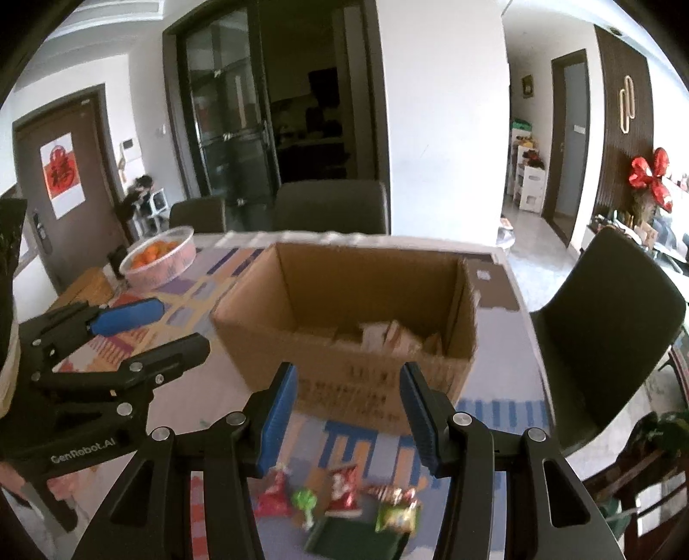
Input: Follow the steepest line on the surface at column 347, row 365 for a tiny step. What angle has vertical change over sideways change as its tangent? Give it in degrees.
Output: 88 degrees
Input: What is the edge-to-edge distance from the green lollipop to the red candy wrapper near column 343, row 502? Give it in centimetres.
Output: 1.2cm
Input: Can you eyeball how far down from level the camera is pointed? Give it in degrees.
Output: 34 degrees
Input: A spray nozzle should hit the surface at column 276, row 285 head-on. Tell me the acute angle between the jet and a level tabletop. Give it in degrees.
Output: 1 degree
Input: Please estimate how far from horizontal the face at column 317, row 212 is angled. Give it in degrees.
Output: 63 degrees
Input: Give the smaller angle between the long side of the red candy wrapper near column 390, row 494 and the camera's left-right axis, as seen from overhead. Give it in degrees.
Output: 8 degrees
